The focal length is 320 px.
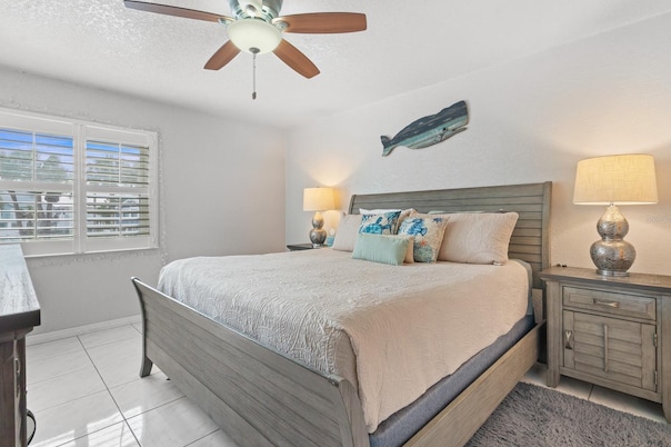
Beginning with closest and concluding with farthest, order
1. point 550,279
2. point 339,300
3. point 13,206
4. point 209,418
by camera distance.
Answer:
point 339,300 → point 209,418 → point 550,279 → point 13,206

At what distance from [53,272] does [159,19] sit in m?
2.54

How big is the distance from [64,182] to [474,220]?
3.80 meters

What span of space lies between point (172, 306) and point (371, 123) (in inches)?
115

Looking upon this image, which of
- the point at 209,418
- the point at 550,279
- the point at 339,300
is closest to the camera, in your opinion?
the point at 339,300

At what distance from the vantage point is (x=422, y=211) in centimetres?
327

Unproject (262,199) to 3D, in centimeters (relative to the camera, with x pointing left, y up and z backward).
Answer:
(107, 35, -470)

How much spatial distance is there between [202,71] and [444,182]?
2.52 meters

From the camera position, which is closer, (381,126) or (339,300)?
(339,300)

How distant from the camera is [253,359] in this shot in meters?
1.29

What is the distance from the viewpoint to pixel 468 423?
1474mm

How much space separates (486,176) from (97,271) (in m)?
3.95

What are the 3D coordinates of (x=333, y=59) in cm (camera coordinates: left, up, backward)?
(1, 140, -272)

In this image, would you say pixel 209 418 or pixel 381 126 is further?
pixel 381 126

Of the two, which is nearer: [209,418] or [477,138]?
[209,418]

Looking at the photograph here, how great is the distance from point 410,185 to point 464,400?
2379mm

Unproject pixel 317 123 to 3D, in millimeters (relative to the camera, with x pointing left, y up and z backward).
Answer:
(256, 1394, -4493)

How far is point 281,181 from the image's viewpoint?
4.94m

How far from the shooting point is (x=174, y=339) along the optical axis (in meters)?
1.93

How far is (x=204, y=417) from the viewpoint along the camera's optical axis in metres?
1.86

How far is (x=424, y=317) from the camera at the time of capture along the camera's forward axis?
135 centimetres

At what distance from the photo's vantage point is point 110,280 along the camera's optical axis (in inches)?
132

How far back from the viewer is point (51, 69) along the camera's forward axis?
282cm
